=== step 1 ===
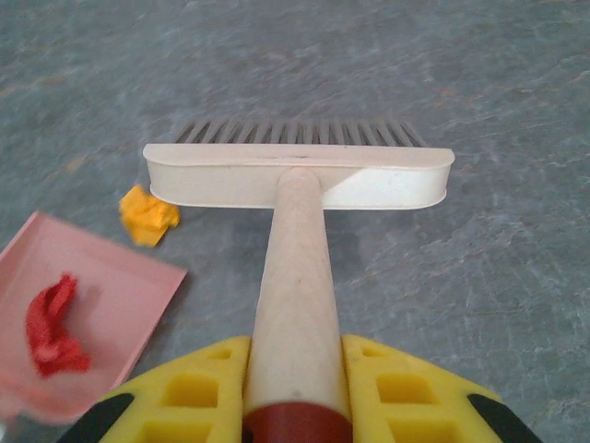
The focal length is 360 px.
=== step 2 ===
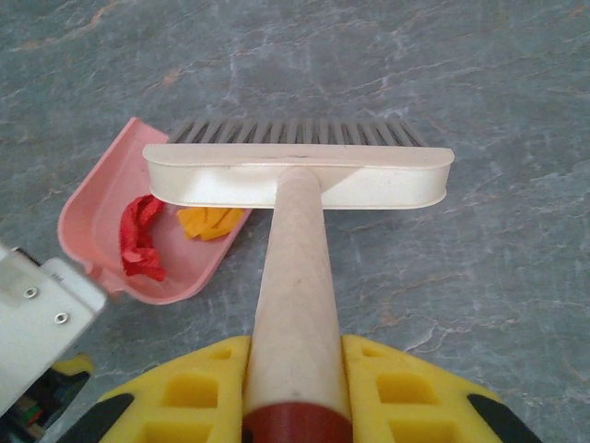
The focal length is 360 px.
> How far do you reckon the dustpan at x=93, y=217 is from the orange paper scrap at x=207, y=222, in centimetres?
Between the dustpan at x=93, y=217 and the orange paper scrap at x=207, y=222, the distance is 11.4cm.
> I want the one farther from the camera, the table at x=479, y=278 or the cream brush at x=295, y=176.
Comparing how far the table at x=479, y=278 and the cream brush at x=295, y=176 are from the camera, the farther is the table.
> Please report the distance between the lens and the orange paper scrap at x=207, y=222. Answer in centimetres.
The orange paper scrap at x=207, y=222 sits 28.5cm from the camera.
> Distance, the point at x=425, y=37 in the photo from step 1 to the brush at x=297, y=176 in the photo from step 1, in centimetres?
The 3D distance between the point at x=425, y=37 in the photo from step 1 and the brush at x=297, y=176 in the photo from step 1 comes to 30.9cm.
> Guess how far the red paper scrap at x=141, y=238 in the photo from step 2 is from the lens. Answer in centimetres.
From the lens, the red paper scrap at x=141, y=238 in the photo from step 2 is about 28.9cm away.
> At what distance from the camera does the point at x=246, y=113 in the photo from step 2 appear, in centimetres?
The depth of the point at x=246, y=113 in the photo from step 2 is 31.6cm.
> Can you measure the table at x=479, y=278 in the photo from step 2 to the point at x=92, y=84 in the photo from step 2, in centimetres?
The Euclidean distance from the table at x=479, y=278 in the photo from step 2 to the point at x=92, y=84 in the photo from step 2 measures 38.6cm.
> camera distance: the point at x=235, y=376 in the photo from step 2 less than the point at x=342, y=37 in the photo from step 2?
yep
